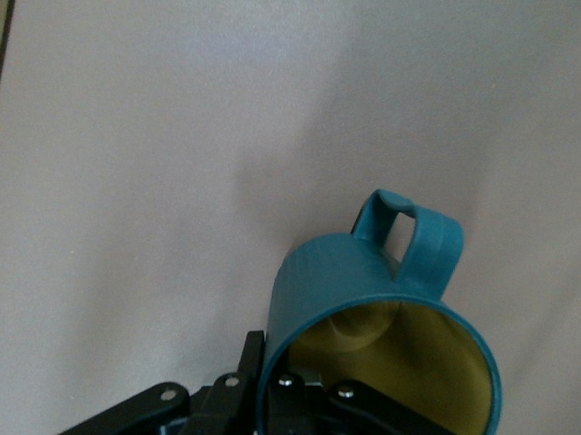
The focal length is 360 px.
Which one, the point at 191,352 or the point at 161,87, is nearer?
the point at 161,87

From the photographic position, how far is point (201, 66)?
17.8 centimetres

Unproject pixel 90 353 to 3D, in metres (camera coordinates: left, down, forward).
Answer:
(0.120, 0.082, 0.216)

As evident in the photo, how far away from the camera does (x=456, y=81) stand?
182mm

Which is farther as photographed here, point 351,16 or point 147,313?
point 147,313

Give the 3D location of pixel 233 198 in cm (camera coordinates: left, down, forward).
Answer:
(3.1, -1.0, 19.6)

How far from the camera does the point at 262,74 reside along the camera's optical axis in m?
0.180

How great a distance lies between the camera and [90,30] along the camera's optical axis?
6.77 inches

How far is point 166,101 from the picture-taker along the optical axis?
0.181m

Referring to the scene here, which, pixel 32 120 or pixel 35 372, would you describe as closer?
pixel 32 120

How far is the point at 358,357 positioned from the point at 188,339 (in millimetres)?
103

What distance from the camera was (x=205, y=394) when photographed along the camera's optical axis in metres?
0.120

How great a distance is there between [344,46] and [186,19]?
0.077 meters

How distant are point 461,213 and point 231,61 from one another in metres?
0.147

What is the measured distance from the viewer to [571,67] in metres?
0.181

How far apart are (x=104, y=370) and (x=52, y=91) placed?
0.161 m

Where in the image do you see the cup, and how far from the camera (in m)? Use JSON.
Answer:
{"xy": [365, 291], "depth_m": 0.111}

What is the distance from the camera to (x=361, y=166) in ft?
0.632
